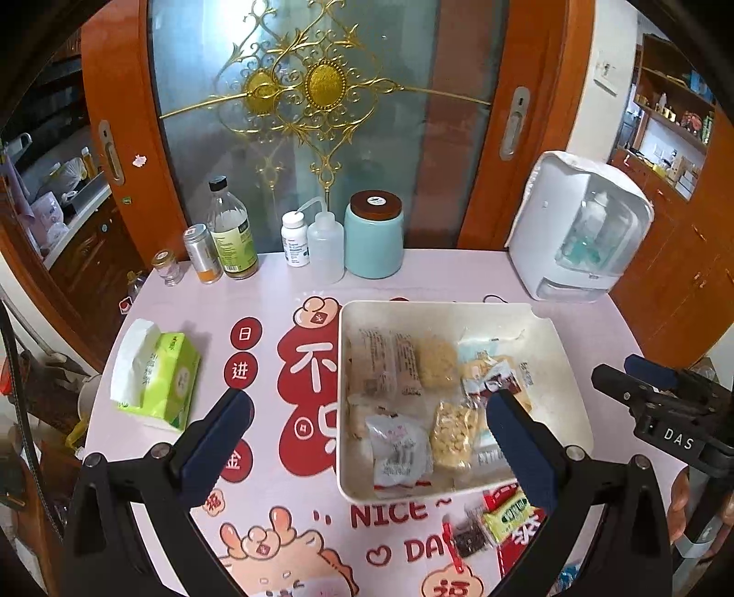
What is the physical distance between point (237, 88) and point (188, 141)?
0.436 feet

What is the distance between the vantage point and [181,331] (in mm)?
422

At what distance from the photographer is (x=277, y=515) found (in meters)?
0.26

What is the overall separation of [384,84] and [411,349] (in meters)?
0.42

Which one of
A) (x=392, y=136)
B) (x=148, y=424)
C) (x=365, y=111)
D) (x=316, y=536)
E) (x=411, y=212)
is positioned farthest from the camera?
(x=411, y=212)

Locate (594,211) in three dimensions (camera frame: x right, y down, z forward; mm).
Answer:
(424, -184, 368)

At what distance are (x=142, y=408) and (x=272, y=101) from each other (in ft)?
1.64

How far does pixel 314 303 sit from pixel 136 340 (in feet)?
0.97

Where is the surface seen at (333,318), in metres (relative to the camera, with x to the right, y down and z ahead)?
(-0.052, 0.011, 0.459)

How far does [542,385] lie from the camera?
1.169 feet

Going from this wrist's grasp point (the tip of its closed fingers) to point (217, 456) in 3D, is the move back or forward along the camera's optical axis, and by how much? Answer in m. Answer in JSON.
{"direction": "back", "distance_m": 0.054}

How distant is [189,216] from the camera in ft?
1.59

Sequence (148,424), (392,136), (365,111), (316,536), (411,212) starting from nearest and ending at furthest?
(316,536) → (148,424) → (365,111) → (392,136) → (411,212)

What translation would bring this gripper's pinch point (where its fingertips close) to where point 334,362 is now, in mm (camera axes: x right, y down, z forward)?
(-44, 39, 277)

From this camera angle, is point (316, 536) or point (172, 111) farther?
point (172, 111)

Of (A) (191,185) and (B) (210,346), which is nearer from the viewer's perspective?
(B) (210,346)

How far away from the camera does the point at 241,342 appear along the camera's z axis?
0.42 m

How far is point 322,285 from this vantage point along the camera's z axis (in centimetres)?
50.4

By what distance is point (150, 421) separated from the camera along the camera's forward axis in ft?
0.92

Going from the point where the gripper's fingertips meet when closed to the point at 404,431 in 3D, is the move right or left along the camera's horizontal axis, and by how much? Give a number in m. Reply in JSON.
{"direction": "right", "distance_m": 0.043}

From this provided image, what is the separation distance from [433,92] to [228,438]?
1.756 feet

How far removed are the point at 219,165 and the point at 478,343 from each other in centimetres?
56.1

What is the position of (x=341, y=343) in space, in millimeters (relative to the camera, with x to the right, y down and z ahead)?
(-28, 37, 325)

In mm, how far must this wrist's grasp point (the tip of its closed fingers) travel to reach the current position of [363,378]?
208

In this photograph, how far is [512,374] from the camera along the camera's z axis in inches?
14.26

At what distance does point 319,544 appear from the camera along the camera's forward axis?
0.24 metres

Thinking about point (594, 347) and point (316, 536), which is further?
point (594, 347)
